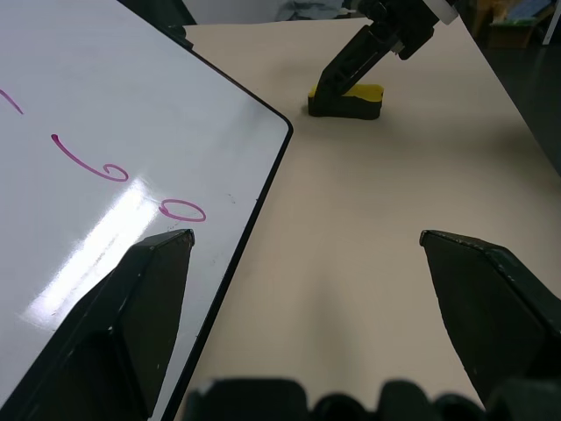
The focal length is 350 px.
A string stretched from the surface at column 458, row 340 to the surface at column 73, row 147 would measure 20.0 cm.
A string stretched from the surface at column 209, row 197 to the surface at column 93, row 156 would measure 6.9 cm.
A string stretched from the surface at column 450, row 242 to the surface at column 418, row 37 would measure 26.7 cm.
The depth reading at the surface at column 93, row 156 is 19.3 cm.
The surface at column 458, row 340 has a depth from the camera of 8.3 cm.
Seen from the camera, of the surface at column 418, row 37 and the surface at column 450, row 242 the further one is the surface at column 418, row 37.
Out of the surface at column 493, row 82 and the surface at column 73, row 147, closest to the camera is the surface at column 73, row 147.
